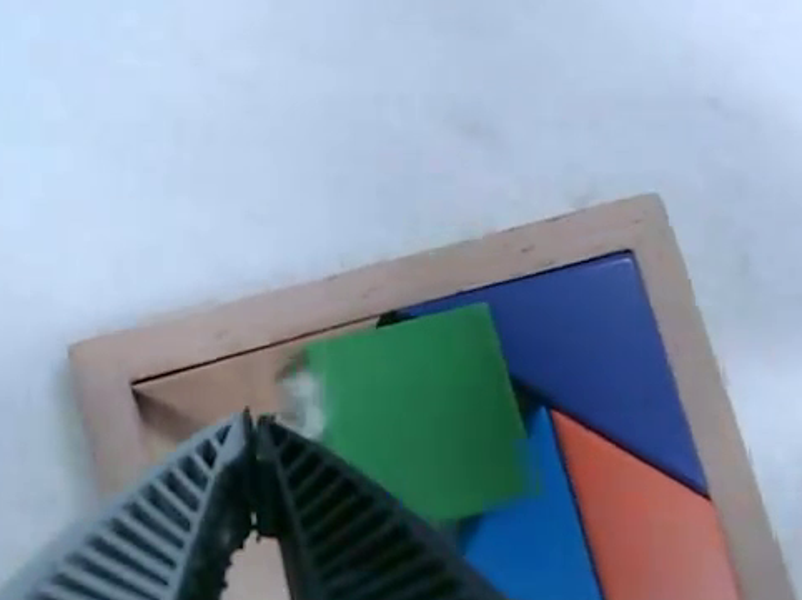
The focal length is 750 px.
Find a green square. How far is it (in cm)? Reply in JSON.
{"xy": [430, 408], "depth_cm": 13.4}
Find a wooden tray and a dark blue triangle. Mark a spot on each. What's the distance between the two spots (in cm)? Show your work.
Wooden tray: at (105, 389), depth ~ 14.2 cm
Dark blue triangle: at (588, 346), depth ~ 14.4 cm
Difference across the image ~ 9.2 cm
Depth difference = 14.4 - 14.2 = 0.2 cm
Total distance = sqrt(difference across the image**2 + depth difference**2) = sqrt(9.2**2 + 0.2**2) = 9.2 cm
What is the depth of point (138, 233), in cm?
15.4
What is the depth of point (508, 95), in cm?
16.1
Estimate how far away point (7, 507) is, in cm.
14.6
